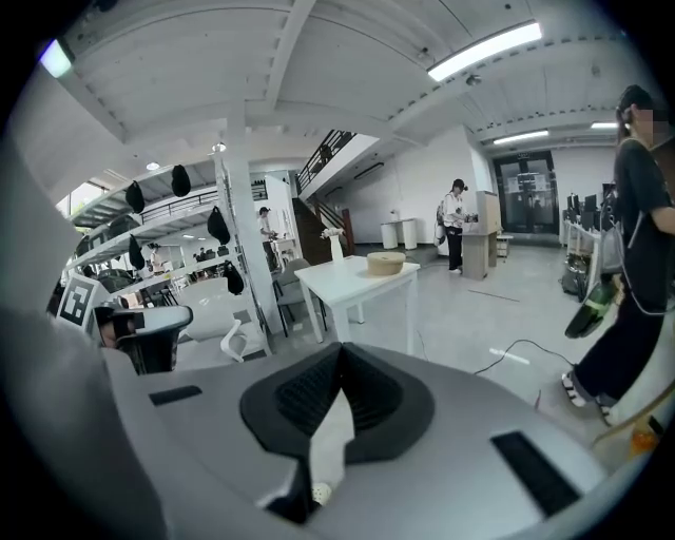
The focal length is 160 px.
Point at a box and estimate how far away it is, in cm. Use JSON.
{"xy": [385, 263], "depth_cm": 77.4}
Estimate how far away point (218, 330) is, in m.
0.950
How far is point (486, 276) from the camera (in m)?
1.998
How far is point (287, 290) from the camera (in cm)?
184.3
